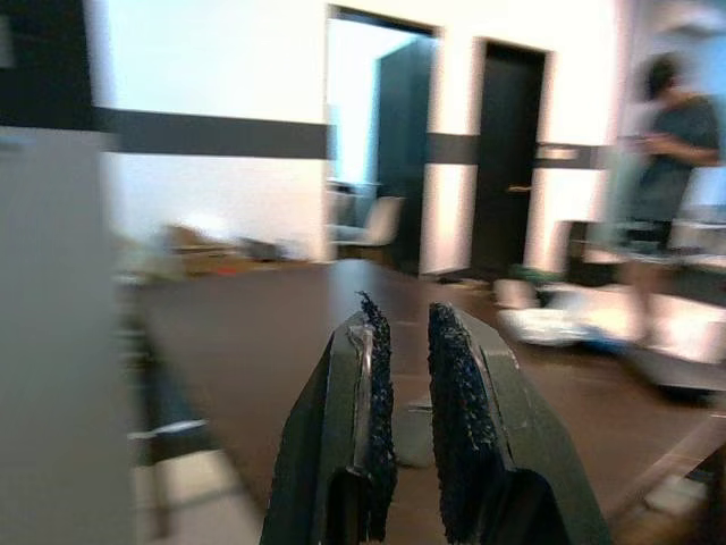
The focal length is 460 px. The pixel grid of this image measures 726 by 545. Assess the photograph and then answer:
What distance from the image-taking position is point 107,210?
881 mm

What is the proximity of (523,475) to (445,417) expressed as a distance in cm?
1.8

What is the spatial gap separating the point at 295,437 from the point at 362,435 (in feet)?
0.037

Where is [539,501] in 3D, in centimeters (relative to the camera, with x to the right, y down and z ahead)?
(2.4, 3.2, 6.3)

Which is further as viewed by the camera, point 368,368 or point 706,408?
point 706,408

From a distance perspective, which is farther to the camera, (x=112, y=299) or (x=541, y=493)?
(x=112, y=299)

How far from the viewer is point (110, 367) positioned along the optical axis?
912 mm

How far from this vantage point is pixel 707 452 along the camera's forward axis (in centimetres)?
42.5

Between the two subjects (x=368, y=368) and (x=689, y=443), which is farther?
(x=689, y=443)

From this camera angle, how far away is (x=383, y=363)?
0.282 ft

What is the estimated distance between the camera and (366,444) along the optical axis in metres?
0.066

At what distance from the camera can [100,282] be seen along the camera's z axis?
88.0 centimetres

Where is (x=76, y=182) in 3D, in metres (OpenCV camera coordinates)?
(-0.533, -0.160, 0.839)

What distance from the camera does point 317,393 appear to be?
78mm

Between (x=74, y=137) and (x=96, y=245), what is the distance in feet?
0.656

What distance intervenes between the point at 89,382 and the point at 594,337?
3.001ft

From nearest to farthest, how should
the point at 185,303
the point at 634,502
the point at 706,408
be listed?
the point at 634,502, the point at 706,408, the point at 185,303

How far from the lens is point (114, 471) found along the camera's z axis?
0.939 m

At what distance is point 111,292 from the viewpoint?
892mm

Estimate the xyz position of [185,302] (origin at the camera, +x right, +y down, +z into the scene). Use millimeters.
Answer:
(-340, 65, 866)

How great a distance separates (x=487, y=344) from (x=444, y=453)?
21 millimetres

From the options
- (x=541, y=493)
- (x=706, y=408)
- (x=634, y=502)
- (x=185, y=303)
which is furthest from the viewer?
(x=185, y=303)

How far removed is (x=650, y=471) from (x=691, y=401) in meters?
0.165
